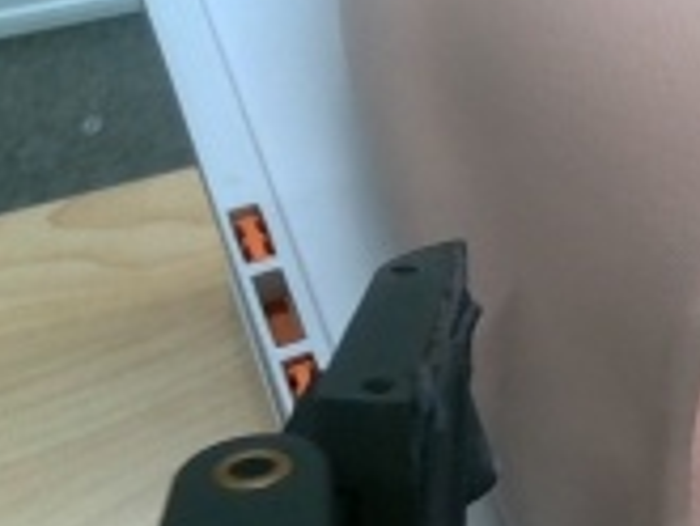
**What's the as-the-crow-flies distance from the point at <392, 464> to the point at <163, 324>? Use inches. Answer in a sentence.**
distance from the point at <392, 464> to the point at <163, 324> is roughly 10.4 in

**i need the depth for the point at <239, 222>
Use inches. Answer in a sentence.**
From the viewpoint of this photo, the point at <239, 222> is 6.0 in away.

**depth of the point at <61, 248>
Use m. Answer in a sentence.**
The estimated depth of the point at <61, 248> from the camera is 0.344 m.

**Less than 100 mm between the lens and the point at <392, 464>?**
yes

